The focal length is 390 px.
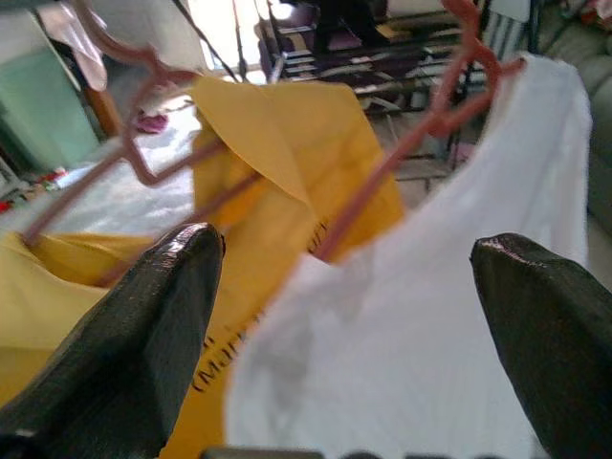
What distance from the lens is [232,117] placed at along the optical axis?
0.911ft

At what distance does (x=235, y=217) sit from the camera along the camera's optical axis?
302 millimetres

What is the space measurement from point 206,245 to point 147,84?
0.207m

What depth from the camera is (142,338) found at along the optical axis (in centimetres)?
6.1

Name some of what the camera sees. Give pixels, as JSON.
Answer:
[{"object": "hanger", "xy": [430, 125]}, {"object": "white shirt", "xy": [411, 335]}]

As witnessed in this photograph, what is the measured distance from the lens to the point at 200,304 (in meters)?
0.082

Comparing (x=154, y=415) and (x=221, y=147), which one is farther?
(x=221, y=147)

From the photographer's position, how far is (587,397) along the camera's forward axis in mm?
65

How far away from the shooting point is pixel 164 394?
69 mm

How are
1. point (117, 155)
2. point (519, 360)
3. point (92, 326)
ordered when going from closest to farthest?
point (92, 326) < point (519, 360) < point (117, 155)

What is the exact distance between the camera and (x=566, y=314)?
0.227 ft

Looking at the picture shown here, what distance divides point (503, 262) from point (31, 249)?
235 mm

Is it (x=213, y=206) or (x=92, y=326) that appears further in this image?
(x=213, y=206)

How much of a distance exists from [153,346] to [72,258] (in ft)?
0.683

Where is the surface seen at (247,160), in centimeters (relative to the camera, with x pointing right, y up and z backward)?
(-3.9, 4.7, -27.5)

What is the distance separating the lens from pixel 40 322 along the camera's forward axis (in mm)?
212

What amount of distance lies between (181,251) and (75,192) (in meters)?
0.178

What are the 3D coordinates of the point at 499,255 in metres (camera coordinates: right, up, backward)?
(0.046, -0.007, -0.092)
